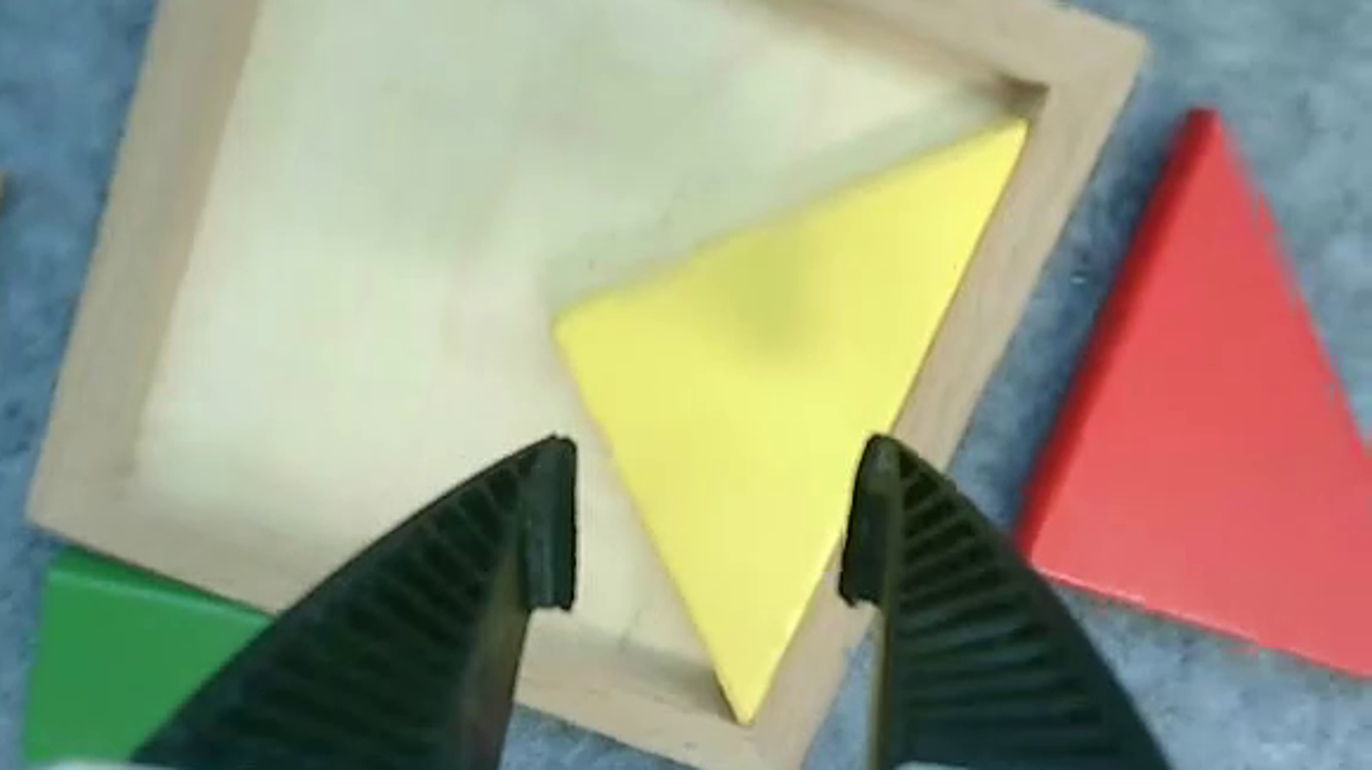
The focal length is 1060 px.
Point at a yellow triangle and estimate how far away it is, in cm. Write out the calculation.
Pixel: (740, 374)
Opposite edges: (609, 292), (889, 424)
Span in the image = √((889 - 609)² + (424 - 292)²) = 310 px
Real span ≈ 4.2 cm
Distance = focal length · real span / span in the image = 1060 · 4.2 / 310 = 14.4 cm
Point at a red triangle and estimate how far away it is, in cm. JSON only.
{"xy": [1200, 487], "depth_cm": 14.6}
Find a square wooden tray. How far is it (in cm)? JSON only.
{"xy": [487, 50], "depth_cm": 14.5}
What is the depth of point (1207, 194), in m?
0.138
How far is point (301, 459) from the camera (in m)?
0.159
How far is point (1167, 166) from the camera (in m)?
0.143
